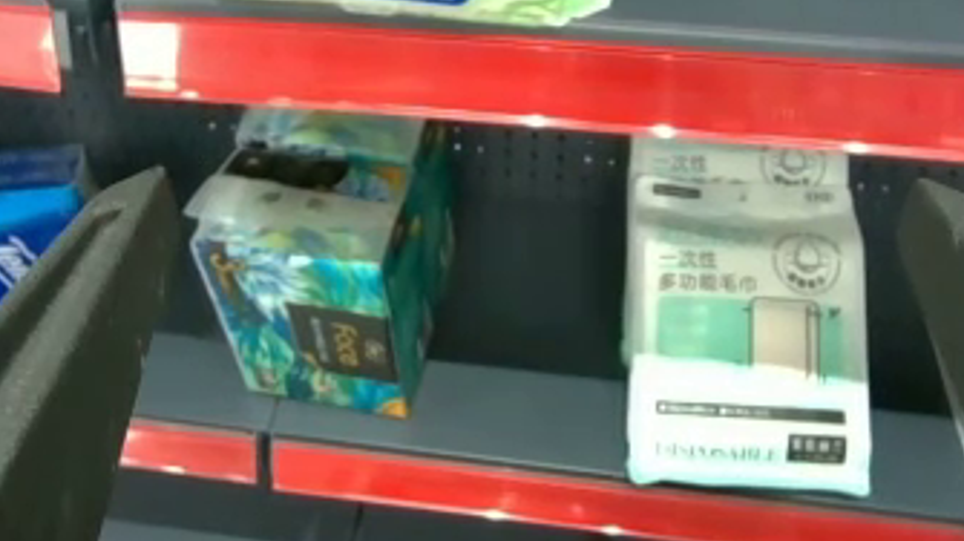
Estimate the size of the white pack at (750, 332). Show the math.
Real span ≈ 22.0 cm
Opposite edges: (748, 483), (752, 184)
Span in pixels = √((752 − 748)² + (483 − 184)²) = 299 px
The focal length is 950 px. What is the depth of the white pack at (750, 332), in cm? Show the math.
Distance from the camera = focal length × real span ÷ span in pixels = 950 × 22.0 ÷ 299 = 69.9 cm
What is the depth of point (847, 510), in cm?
66.6
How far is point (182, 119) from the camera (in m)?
0.754
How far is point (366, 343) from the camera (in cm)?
64.0
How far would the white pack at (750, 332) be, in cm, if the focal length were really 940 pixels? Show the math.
Distance from the camera = focal length × real span ÷ span in pixels = 940 × 22.0 ÷ 299 = 69.2 cm
